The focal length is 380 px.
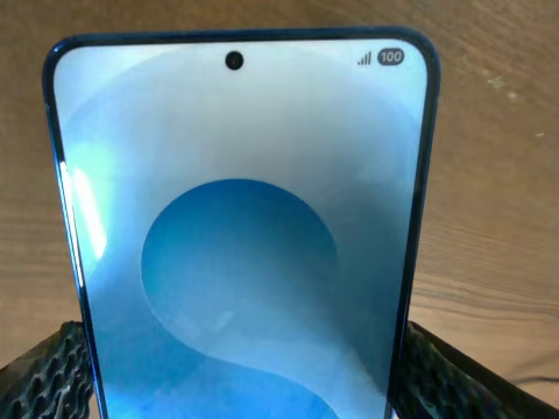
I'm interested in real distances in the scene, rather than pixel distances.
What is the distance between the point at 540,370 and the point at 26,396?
48.3 cm

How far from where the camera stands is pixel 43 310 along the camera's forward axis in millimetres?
182

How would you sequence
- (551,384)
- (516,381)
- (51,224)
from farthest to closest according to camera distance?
1. (551,384)
2. (516,381)
3. (51,224)

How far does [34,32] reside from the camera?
14.3 centimetres

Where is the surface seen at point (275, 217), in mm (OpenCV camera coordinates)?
(-1, 2, 78)

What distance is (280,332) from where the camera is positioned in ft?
0.285

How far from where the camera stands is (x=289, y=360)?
0.089 meters

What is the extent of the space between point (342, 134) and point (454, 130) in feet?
0.671

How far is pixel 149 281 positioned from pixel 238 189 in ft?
0.096

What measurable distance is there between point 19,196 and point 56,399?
121mm

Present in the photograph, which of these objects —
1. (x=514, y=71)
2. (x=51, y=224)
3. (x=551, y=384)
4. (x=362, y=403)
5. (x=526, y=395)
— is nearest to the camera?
(x=526, y=395)

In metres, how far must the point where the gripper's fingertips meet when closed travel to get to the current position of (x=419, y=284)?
0.224

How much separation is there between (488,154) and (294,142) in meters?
0.241

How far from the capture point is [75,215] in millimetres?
76

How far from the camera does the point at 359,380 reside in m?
0.092

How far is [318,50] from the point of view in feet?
0.224

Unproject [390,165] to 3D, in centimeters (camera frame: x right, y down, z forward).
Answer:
(2.1, -0.8, 7.5)

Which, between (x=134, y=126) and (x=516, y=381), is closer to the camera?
(x=134, y=126)

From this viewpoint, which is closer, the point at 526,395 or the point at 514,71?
the point at 526,395

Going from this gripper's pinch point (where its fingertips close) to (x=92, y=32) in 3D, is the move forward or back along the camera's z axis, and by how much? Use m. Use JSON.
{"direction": "forward", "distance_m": 0.057}

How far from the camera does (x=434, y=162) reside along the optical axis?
25.2cm

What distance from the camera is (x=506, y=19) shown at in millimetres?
234

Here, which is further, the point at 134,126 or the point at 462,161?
the point at 462,161

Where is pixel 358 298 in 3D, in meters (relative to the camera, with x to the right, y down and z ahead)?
(0.017, 0.020, 0.085)

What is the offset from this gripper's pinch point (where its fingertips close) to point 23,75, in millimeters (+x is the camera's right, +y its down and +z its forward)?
(-96, -90, 52)

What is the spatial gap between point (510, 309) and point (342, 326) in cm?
32.6

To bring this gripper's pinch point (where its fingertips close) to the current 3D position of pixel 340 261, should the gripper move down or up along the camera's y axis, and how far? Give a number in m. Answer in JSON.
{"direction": "up", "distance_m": 0.023}
